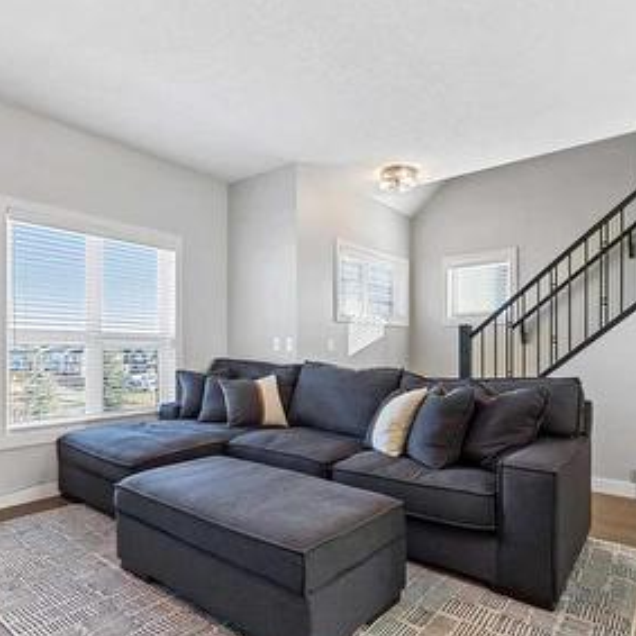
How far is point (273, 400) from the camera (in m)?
3.500
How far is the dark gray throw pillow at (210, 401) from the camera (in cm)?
359.9
